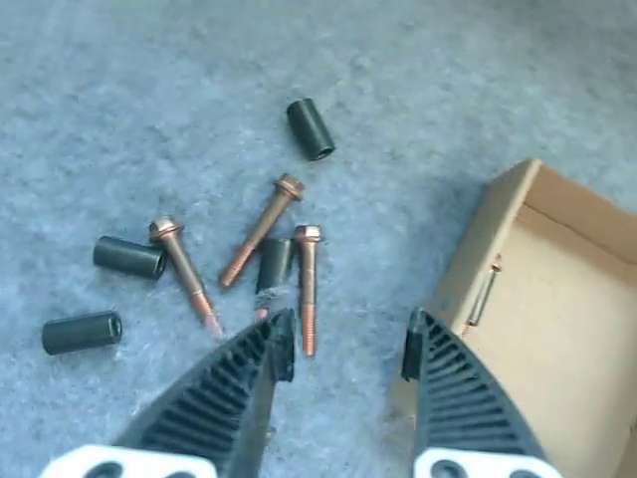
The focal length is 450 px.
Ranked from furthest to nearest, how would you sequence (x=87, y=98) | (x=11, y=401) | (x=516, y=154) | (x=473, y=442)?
1. (x=516, y=154)
2. (x=87, y=98)
3. (x=11, y=401)
4. (x=473, y=442)

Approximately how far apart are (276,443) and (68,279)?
0.482 ft

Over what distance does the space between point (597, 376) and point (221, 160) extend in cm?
26.7

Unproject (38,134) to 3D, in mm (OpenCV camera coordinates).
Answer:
(-168, -60, 260)

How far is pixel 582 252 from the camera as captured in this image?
0.29m

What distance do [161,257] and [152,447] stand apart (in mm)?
183

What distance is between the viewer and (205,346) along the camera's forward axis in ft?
0.83

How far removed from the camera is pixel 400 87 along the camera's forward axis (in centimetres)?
29.5

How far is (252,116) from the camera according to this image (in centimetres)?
27.8

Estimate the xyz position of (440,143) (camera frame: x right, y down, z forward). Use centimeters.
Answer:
(7.2, -6.2, 29.3)

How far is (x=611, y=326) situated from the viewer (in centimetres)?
28.6

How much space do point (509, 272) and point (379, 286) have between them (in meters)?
0.08

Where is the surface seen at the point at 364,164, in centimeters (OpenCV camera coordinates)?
(2.2, -4.7, 28.3)

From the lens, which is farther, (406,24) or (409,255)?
(406,24)

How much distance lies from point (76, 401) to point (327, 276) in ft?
0.50

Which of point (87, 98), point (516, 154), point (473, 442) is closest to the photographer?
point (473, 442)

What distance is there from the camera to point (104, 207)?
25.8cm

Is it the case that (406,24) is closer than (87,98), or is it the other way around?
(87,98)

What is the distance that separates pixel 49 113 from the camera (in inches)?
10.34

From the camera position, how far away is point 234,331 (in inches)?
10.11

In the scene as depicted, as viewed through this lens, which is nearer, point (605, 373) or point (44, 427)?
point (44, 427)

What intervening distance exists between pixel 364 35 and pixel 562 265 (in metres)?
0.20

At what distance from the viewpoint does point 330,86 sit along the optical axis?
0.29 m
